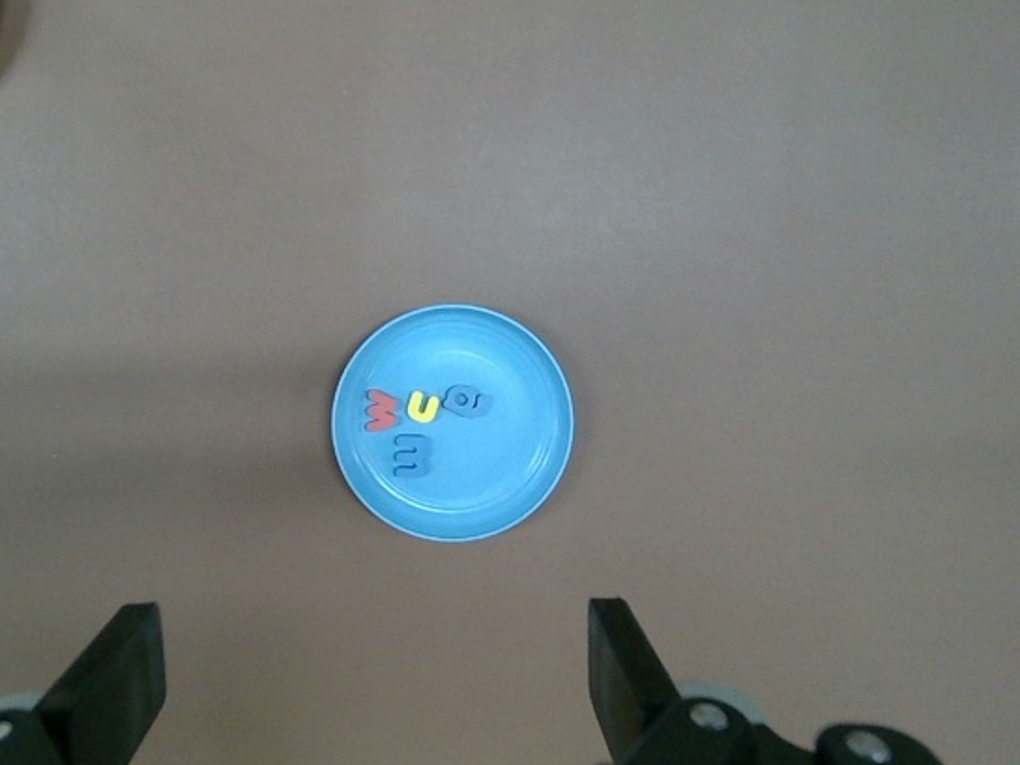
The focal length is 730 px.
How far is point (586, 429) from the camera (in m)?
0.616
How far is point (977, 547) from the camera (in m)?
0.622
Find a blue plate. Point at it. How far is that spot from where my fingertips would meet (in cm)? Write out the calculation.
Where the fingertips would meet: pixel (377, 610), depth ≈ 16.4 cm
Blue plate: pixel (451, 401), depth ≈ 60.9 cm
Ahead = object depth - fingertip depth = 60.9 - 16.4 = 44.5 cm
Right of the fingertips ≈ 3.3 cm
Down from the fingertips ≈ -1.4 cm
Straight-line distance = √(ahead² + right² + down²) = √(44.5² + 3.3² + (-1.4)²) = 44.6 cm
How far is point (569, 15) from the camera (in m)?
0.582
